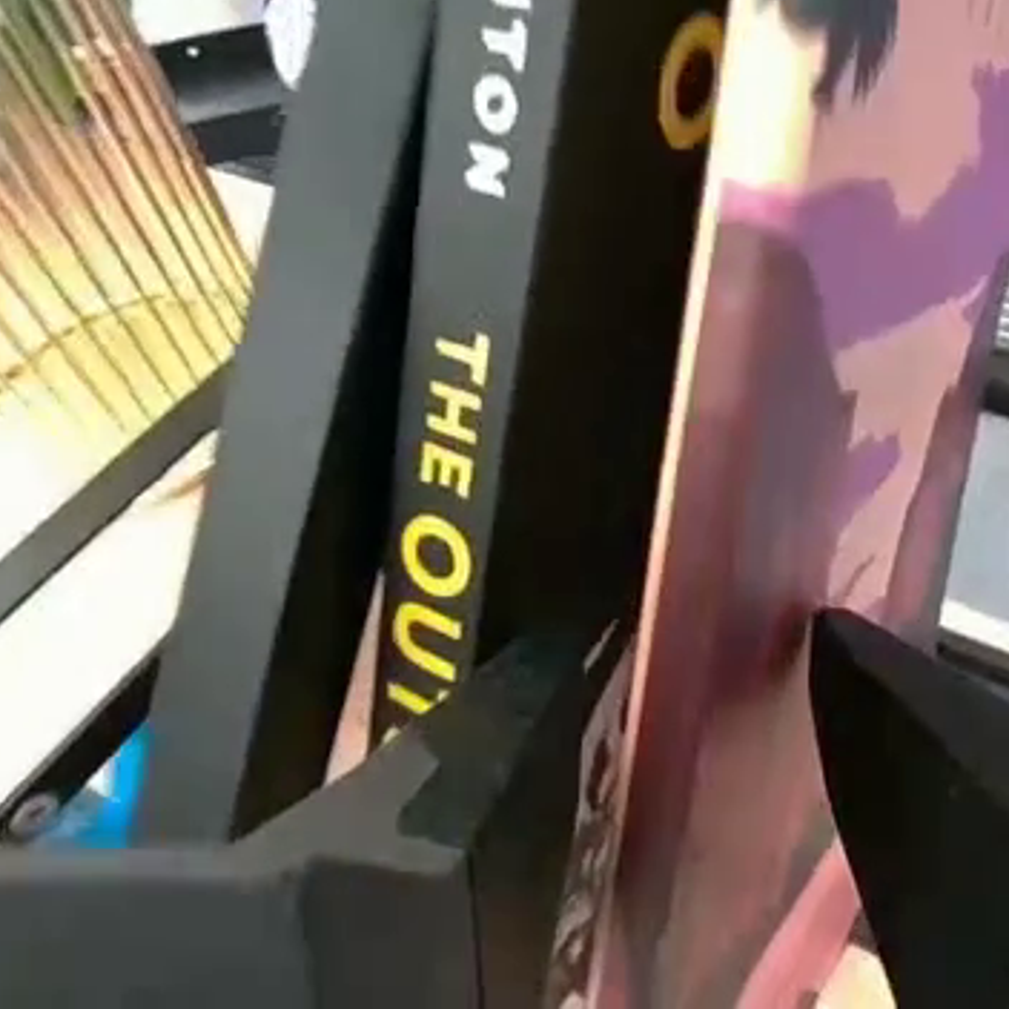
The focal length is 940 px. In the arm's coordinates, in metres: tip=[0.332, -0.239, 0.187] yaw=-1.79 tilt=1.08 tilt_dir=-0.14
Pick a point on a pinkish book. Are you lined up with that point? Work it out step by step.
Pinkish book: at (812, 382)
Where the gripper would land if lowered vertically: (714, 651)
Offset right in the picture ≈ 0.013 m
Offset up in the picture ≈ 0.011 m
Picture right, in the arm's axes = (cos(yaw), sin(yaw)) = (cos(-1.79), sin(-1.79)) = (-0.217, -0.976)
Picture up, in the arm's axes = (-sin(yaw), cos(yaw)) = (0.976, -0.217)
Move = offset right × picture right + offset up × picture up = 0.013 × (-0.217, -0.976) + 0.011 × (0.976, -0.217) = (0.008, -0.015) m
Goal = tip + move = (0.332, -0.239) + (0.008, -0.015) = (0.340, -0.254) m
Length of the move = √(0.008² + (-0.015)²) = 0.017 m
Lined up (within 0.02 m)? 0.017 < 0.02, so yes
